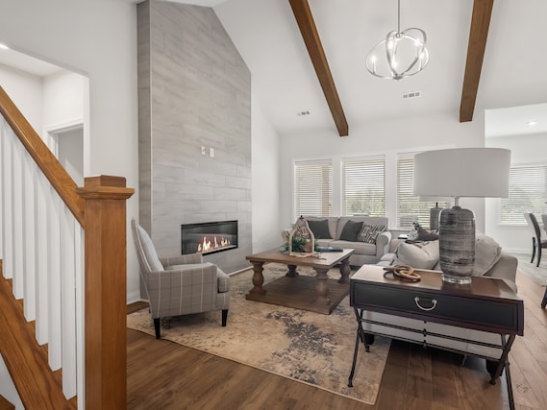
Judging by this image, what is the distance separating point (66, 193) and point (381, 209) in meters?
5.82

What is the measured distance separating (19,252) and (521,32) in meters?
5.78

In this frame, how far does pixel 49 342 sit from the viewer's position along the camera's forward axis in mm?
1094

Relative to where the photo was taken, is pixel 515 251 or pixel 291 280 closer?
pixel 291 280

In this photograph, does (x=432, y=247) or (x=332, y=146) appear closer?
(x=432, y=247)

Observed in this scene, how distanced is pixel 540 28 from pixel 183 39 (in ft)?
15.3

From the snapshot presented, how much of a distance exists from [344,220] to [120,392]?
521 cm

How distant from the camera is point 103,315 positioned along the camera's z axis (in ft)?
3.30

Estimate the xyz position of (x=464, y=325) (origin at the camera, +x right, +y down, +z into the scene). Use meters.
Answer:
(1.07, 0.68, 1.72)

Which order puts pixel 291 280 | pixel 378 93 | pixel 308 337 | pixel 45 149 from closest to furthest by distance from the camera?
pixel 45 149 < pixel 308 337 < pixel 291 280 < pixel 378 93

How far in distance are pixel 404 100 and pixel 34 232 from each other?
5736mm

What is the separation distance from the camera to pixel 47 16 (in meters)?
2.78

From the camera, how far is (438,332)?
2.13m

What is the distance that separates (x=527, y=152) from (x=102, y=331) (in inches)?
351

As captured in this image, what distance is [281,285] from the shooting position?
4.08 meters

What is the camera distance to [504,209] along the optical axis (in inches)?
285

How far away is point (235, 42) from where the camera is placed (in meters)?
5.04

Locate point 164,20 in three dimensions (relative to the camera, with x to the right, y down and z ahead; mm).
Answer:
(-1324, -2250, 3690)

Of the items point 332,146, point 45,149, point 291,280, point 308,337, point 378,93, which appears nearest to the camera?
point 45,149

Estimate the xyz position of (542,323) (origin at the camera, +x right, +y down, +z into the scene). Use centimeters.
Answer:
(255, 112, 292)

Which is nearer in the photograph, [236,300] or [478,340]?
[478,340]

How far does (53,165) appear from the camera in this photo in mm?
1093

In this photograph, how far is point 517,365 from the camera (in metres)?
2.18
